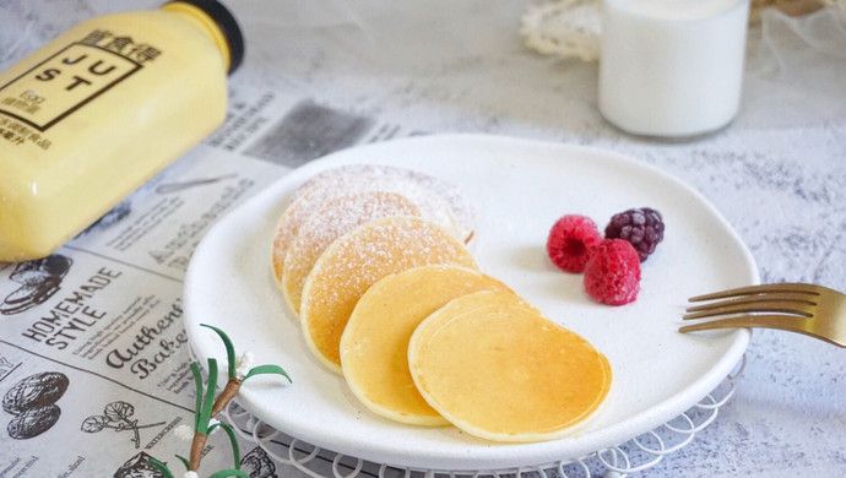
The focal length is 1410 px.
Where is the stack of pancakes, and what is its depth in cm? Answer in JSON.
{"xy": [424, 311], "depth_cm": 56.7}
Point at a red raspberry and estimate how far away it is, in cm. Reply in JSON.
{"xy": [613, 272], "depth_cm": 59.6}
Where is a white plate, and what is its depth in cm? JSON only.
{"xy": [513, 257], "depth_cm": 64.3}
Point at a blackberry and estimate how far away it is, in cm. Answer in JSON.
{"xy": [638, 229], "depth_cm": 62.4}
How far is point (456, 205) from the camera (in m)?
0.659
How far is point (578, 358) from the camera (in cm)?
55.4
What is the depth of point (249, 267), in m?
0.638
